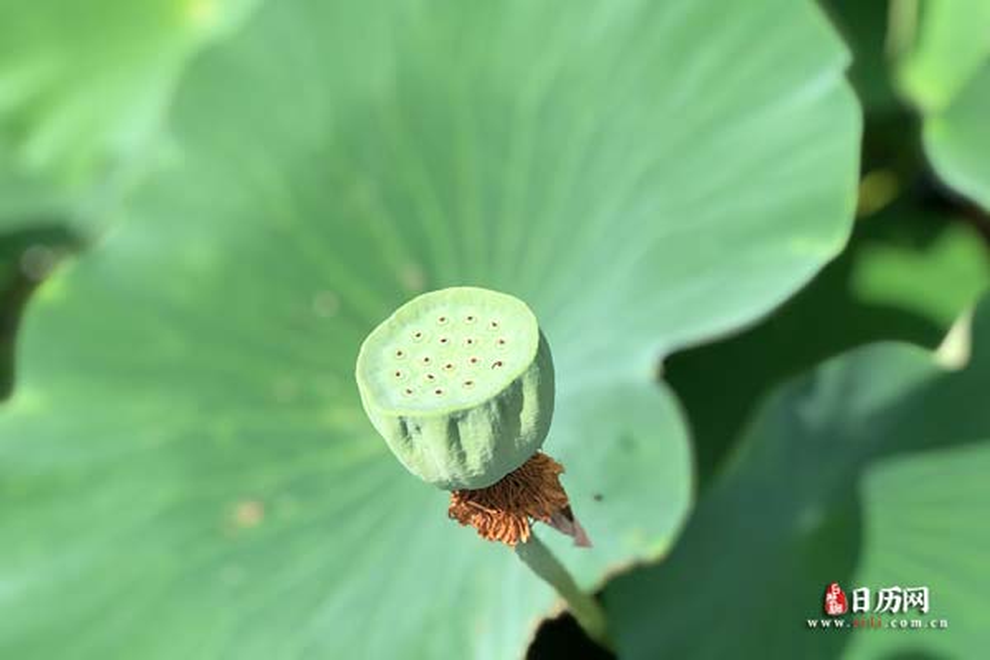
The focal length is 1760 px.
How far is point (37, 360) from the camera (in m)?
0.961
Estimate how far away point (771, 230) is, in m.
0.854
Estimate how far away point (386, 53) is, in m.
0.972
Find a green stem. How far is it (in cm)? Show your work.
Pixel: (566, 589)
Edges: (527, 542), (612, 649)
Apparent size = √((612 - 527)² + (649 - 542)²) = 137 px
Actual size ≈ 5.8 cm
Depth = focal length × actual size / apparent size = 1760 × 5.8 / 137 = 74.5 cm
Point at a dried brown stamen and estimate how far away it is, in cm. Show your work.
Pixel: (518, 504)
Edges: (447, 512), (566, 499)
Apparent size = √((566 - 447)² + (512 - 499)²) = 120 px
Actual size ≈ 4.2 cm
Depth = focal length × actual size / apparent size = 1760 × 4.2 / 120 = 61.6 cm
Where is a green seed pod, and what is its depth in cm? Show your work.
Pixel: (459, 385)
Edges: (429, 292), (490, 484)
Apparent size = √((490 - 429)² + (484 - 292)²) = 201 px
Actual size ≈ 6.7 cm
Depth = focal length × actual size / apparent size = 1760 × 6.7 / 201 = 58.7 cm
